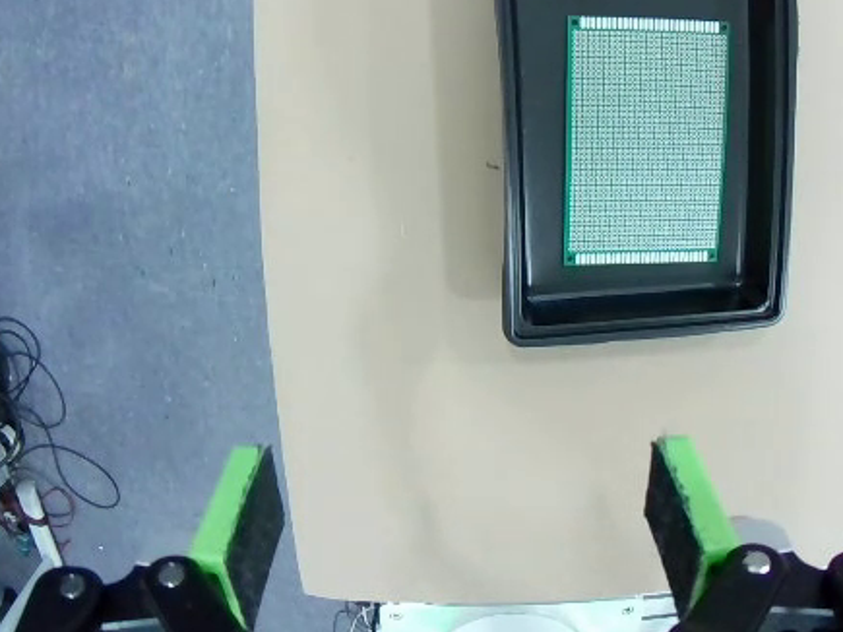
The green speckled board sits 324 millimeters from the camera.
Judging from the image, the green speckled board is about 119 millimeters long.
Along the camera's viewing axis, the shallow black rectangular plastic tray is 292 millimeters out.
